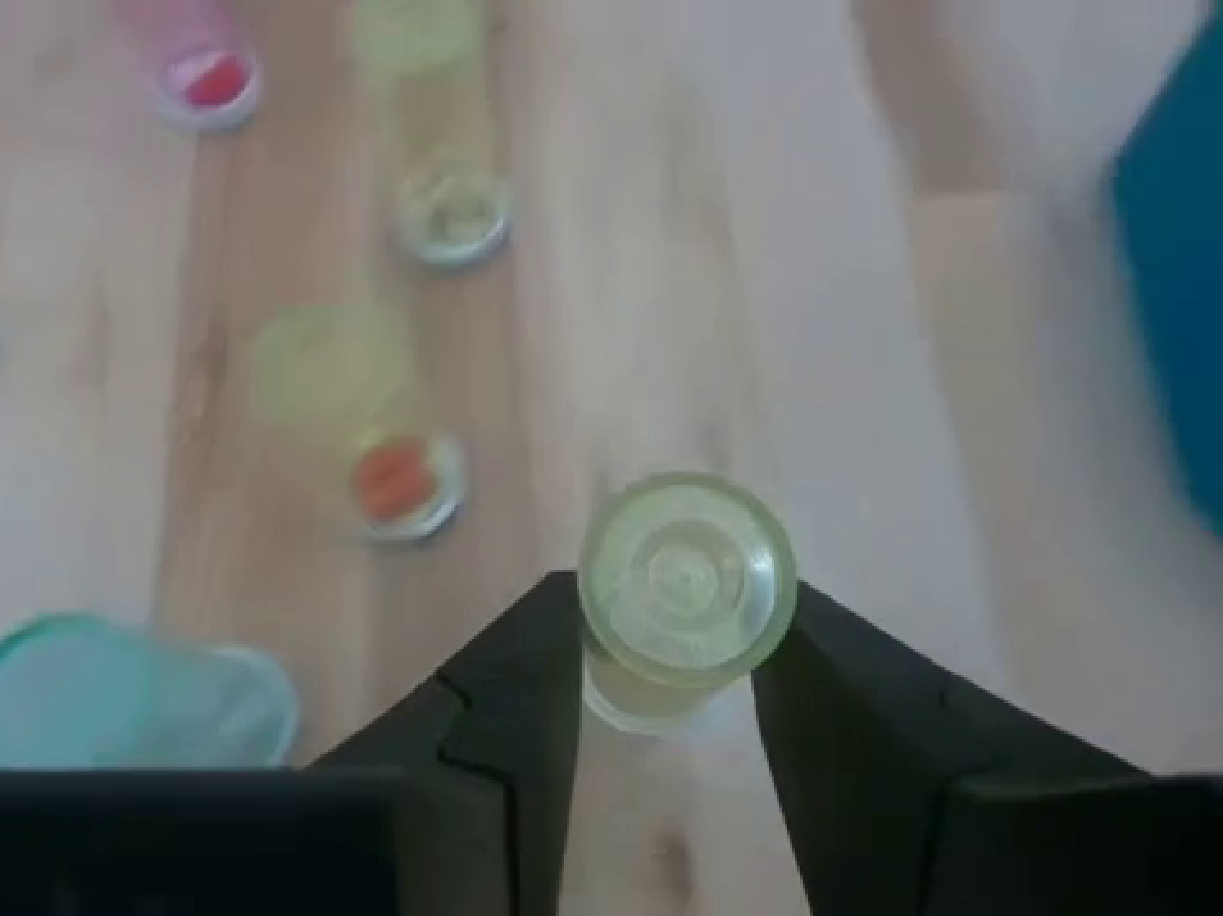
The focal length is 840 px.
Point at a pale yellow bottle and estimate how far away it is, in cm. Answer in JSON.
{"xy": [434, 196], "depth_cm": 19.7}
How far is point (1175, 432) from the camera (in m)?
0.187
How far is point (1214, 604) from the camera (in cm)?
17.7
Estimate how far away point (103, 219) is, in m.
0.200
